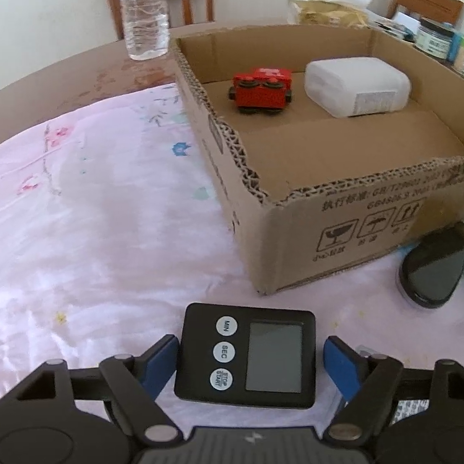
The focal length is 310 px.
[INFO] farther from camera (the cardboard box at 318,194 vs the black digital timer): black digital timer
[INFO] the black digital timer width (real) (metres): 0.061
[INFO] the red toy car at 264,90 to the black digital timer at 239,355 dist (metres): 0.209
